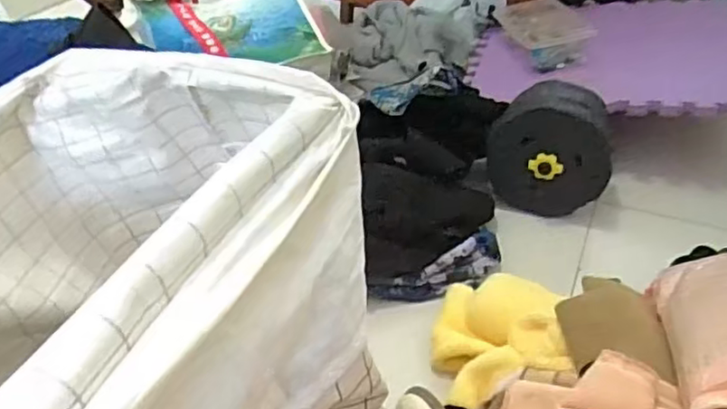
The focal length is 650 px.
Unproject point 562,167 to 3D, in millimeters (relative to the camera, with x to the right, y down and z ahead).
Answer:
(340, -62, 1116)

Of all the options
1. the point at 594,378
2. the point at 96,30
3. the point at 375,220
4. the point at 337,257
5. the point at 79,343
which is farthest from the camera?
the point at 96,30

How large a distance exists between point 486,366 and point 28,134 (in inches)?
24.24

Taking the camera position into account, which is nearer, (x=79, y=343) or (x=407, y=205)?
(x=79, y=343)

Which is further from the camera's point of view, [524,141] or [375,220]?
[524,141]

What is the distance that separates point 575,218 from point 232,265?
87.3cm

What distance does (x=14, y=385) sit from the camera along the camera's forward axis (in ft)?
1.144

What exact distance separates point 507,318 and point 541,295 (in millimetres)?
56

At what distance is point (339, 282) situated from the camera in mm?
553

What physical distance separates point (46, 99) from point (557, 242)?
2.882ft

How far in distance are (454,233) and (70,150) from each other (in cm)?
59.4

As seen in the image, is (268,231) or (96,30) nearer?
(268,231)

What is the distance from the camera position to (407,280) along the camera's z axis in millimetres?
1008

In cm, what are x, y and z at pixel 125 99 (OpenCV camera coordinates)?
(-25.1, -11.0, 67.2)

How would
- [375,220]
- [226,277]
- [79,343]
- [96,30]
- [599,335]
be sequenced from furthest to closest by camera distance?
1. [96,30]
2. [375,220]
3. [599,335]
4. [226,277]
5. [79,343]

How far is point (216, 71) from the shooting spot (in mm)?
607

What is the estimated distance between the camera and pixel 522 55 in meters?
1.451

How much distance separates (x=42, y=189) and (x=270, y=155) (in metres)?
0.402

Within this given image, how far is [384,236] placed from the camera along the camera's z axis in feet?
3.259

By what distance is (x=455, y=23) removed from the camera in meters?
1.569

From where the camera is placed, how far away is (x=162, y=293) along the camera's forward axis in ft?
1.321

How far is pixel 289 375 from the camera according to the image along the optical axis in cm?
53.4

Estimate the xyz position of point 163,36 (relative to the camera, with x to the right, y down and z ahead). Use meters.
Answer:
(-0.426, -0.357, 1.361)
